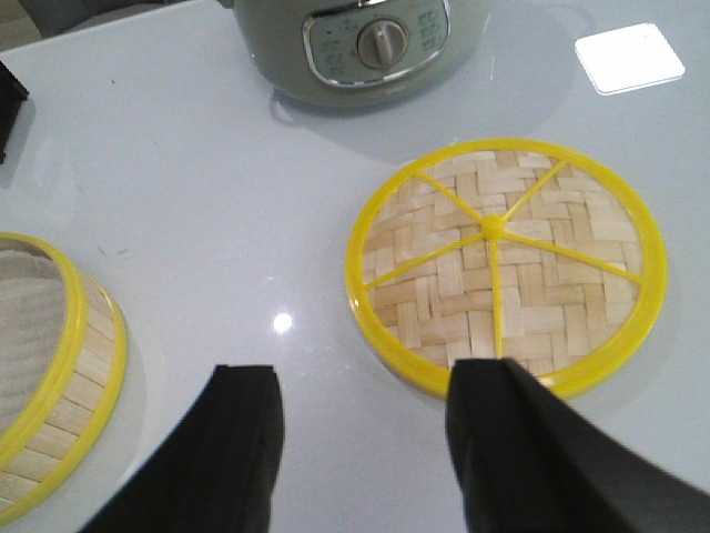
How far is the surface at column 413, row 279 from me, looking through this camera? ~38.2 centimeters
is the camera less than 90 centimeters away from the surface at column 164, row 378 yes
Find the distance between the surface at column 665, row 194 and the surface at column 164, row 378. ~40.1 centimeters
